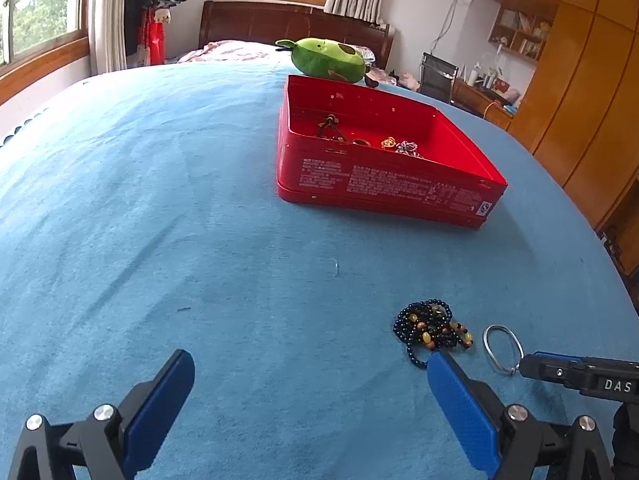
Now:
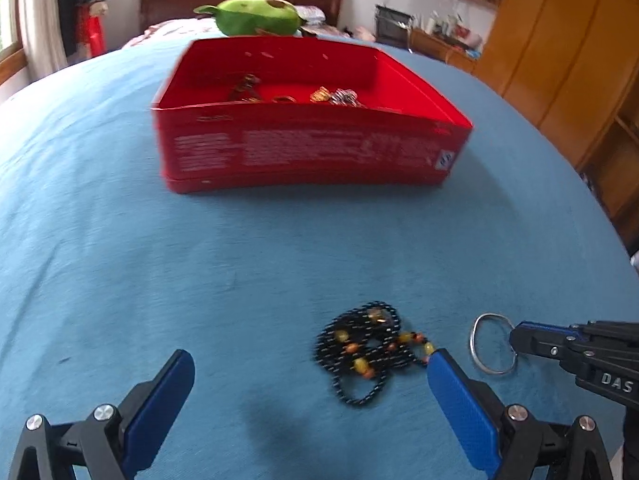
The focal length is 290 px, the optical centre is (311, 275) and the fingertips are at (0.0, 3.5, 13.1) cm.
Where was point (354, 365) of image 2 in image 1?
[421, 338]
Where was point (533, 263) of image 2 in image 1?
[544, 297]
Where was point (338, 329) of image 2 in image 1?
[411, 312]
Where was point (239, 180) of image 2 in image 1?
[336, 201]
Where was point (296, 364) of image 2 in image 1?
[382, 333]
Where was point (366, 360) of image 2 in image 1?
[429, 334]
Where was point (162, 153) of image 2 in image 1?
[285, 168]
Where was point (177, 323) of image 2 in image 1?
[295, 293]
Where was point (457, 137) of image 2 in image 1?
[495, 192]
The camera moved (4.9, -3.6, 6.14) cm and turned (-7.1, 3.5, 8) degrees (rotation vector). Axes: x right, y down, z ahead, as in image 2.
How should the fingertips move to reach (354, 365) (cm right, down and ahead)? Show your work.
Match in image 1: (421, 338)
Lens distortion: small
Without the rotation = (421, 338) rotated by (7.1, -3.5, -8) degrees = (405, 286)
Parallax in y = 286 - 365 = -79 px
Pixels from centre = 286 - 275 = 11 px
Depth = (focal length * move down - pixels from centre * move ahead) / parallax = (290 * (-3.6) - 11 * 6.14) / (-79) = (-1044 - 67.54) / (-79) = -1111.54 / (-79) = 14.1 cm
Right of the camera: about 2.2 cm
Down from the camera: about 4.6 cm
From the fingertips = (right, down, depth) - fingertips = (2.2, 4.6, 14.1) - (0.0, 3.5, 13.1) = (2.2, 1.1, 1.0) cm
Between the fingers? maybe
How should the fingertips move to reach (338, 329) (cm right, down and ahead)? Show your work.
Match in image 1: (411, 312)
Lens distortion: small
Without the rotation = (411, 312) rotated by (7.1, -3.5, -8) degrees = (393, 263)
Parallax in y = 263 - 329 = -66 px
Pixels from centre = 263 - 275 = -12 px
Depth = (focal length * move down - pixels from centre * move ahead) / parallax = (290 * (-3.6) - (-12) * 6.14) / (-66) = (-1044 - (-73.68)) / (-66) = -970.32 / (-66) = 14.7 cm
Right of the camera = (x - centre x) * depth / focal length = (338 - 311) * 14.7 / 290 = 1.4 cm
Down from the camera = (y - centre y) * depth / focal length = (329 - 275) * 14.7 / 290 = 2.7 cm
From the fingertips = (right, down, depth) - fingertips = (1.4, 2.7, 14.7) - (0.0, 3.5, 13.1) = (1.4, -0.8, 1.6) cm
Between the fingers? no
